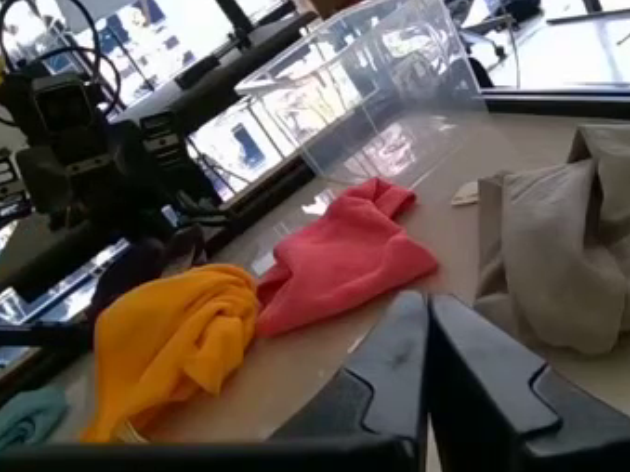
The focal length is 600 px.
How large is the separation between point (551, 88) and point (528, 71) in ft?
9.239

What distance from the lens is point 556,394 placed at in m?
0.066

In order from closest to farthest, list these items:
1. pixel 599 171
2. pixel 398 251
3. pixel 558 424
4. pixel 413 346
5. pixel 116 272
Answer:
pixel 558 424 < pixel 413 346 < pixel 599 171 < pixel 398 251 < pixel 116 272

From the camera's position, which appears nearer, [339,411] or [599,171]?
[339,411]

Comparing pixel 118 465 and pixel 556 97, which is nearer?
pixel 118 465

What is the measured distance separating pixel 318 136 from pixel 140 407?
310 mm

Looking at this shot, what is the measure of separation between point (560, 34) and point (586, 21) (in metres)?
0.154

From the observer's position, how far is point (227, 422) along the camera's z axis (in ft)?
1.472

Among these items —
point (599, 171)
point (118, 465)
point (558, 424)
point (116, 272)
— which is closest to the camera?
point (118, 465)

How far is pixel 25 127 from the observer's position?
2.018ft

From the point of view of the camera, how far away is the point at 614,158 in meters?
0.338

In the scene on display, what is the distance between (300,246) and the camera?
530mm

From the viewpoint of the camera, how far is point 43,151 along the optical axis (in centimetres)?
55.6

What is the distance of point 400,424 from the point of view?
0.202ft

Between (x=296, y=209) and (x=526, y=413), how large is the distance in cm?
67.4

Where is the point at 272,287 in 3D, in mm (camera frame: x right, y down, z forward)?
(-37, 46, 553)

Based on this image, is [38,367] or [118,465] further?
[38,367]

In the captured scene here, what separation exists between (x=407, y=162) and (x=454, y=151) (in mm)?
51

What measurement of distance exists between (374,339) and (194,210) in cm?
70.9

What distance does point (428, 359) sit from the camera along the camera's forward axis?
8.2cm

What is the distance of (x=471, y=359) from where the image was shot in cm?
7.7

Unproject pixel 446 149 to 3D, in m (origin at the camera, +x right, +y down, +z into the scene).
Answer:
(0.139, -0.090, 0.623)

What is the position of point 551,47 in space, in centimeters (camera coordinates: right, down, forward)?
(131.9, -105.2, 323.1)
